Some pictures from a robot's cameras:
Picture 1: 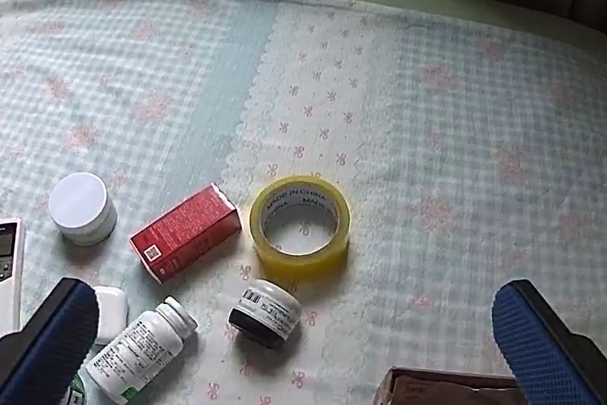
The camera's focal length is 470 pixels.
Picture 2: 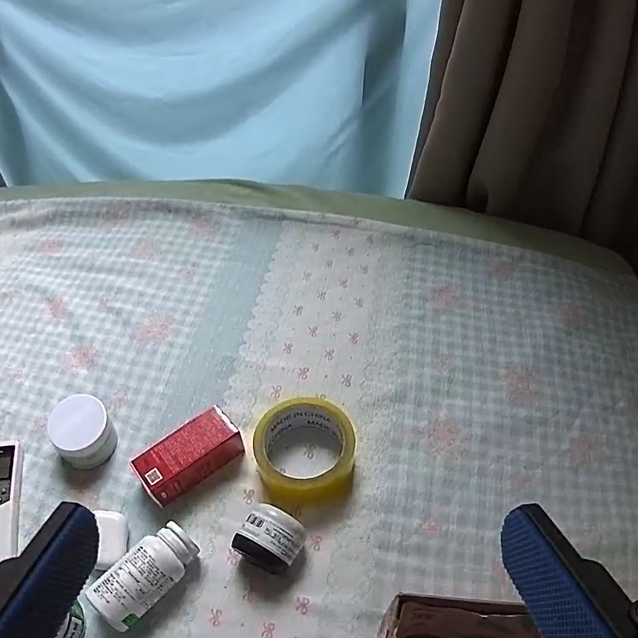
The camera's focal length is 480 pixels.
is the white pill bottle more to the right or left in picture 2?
Left.
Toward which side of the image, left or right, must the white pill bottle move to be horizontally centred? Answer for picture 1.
Right.
